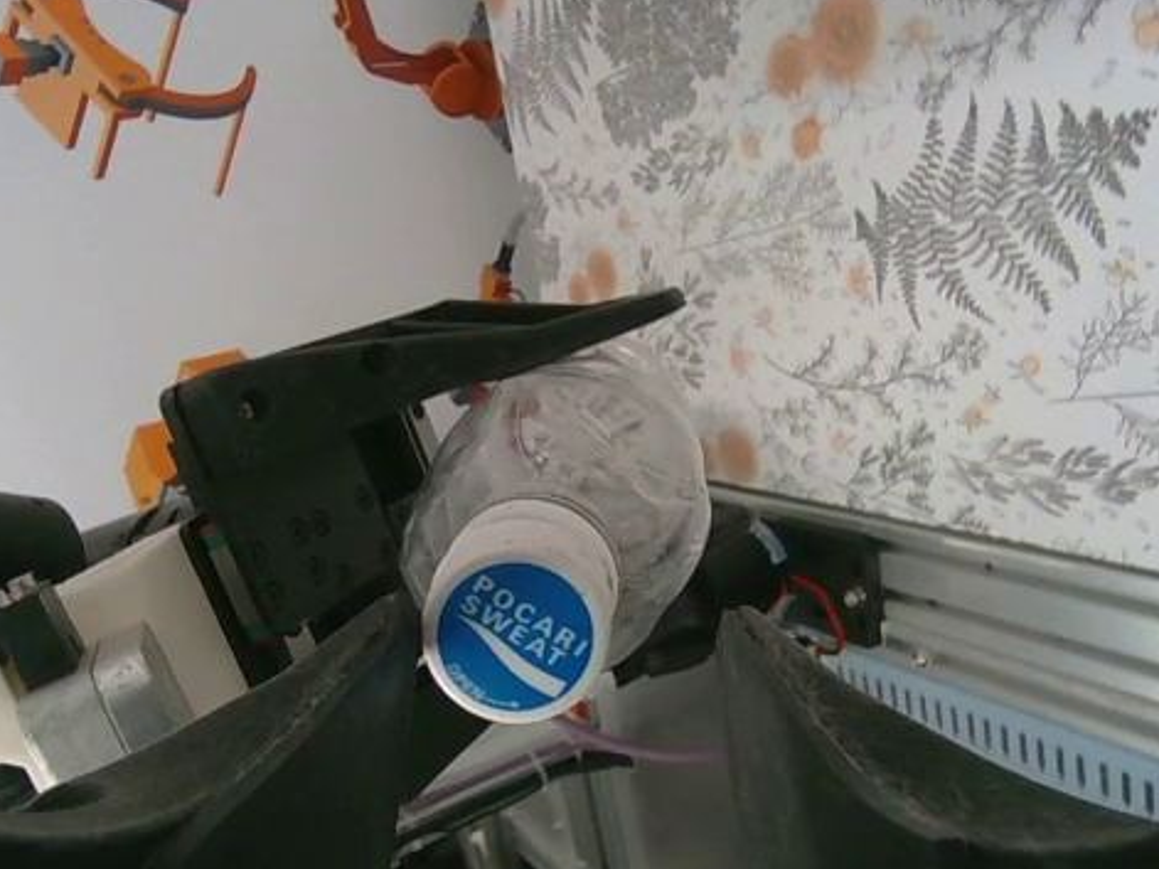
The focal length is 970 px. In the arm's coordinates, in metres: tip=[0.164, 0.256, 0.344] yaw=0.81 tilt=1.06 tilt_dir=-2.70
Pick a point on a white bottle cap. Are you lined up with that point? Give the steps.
White bottle cap: at (517, 609)
Where the gripper would land, going straight down: (564, 617)
Offset right in the image ≈ -0.003 m
Offset up in the image ≈ 0.003 m
Image right, in the arm's axes = (cos(yaw), sin(yaw)) = (cos(0.81), sin(0.81)) = (0.689, 0.724)
Image up, in the arm's axes = (-sin(yaw), cos(yaw)) = (-0.724, 0.689)
Move = offset right × image right + offset up × image up = -0.003 × (0.689, 0.724) + 0.003 × (-0.724, 0.689) = (-0.004, 0.000) m
New position = tip + move = (0.164, 0.256) + (-0.004, 0.000) = (0.160, 0.256) m
Length of the move = √((-0.004)² + 0.000²) = 0.004 m
Lined up (within 0.02 m)? 0.004 < 0.02, so yes
